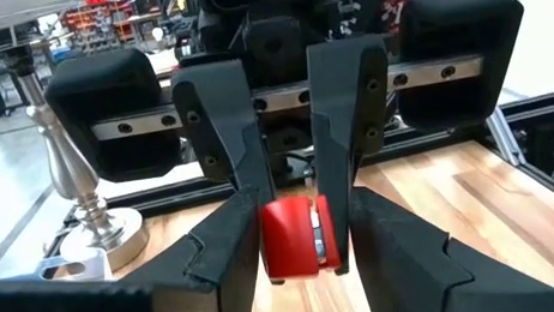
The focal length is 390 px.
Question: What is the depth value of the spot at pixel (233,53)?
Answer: 161 millimeters

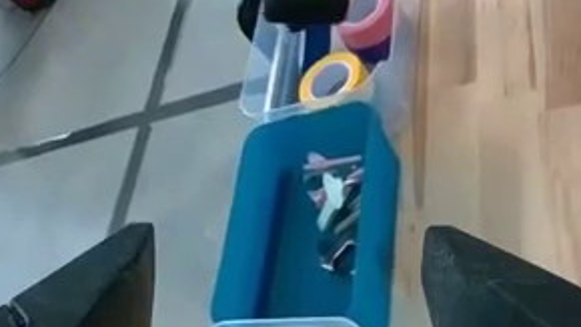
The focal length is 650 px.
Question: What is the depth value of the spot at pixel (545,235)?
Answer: 461 millimeters

